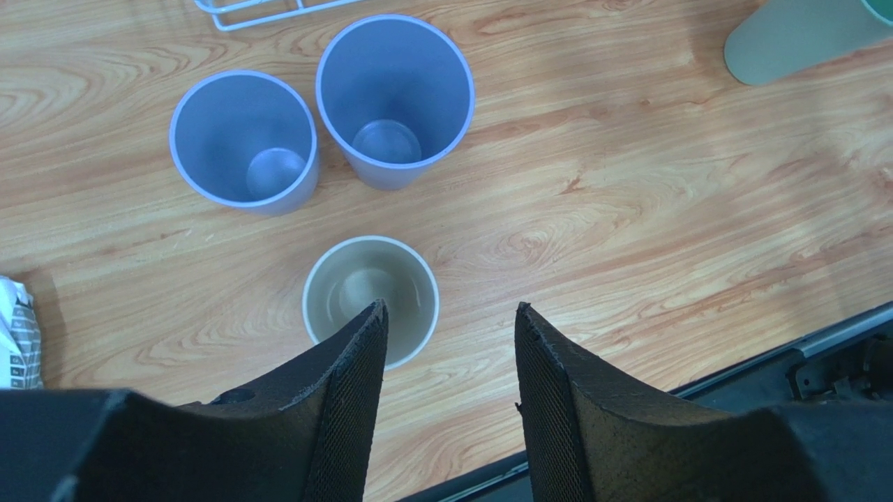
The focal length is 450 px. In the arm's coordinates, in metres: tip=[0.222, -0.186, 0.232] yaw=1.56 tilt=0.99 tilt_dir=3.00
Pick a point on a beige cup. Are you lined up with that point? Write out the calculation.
Beige cup: pixel (361, 283)
Where the gripper would land if lowered straight down: (403, 306)
Gap right in the picture ≈ -0.031 m
Gap up in the picture ≈ 0.019 m
Picture right, in the arm's axes = (cos(yaw), sin(yaw)) = (cos(1.56), sin(1.56)) = (0.011, 1.000)
Picture up, in the arm's axes = (-sin(yaw), cos(yaw)) = (-1.000, 0.011)
Move = gap right × picture right + gap up × picture up = -0.031 × (0.011, 1.000) + 0.019 × (-1.000, 0.011) = (-0.019, -0.031) m
New position = tip + move = (0.222, -0.186) + (-0.019, -0.031) = (0.203, -0.217) m
Length of the move = √((-0.019)² + (-0.031)²) = 0.036 m
Lined up (within 0.02 m)? 0.036 ≥ 0.02, so no
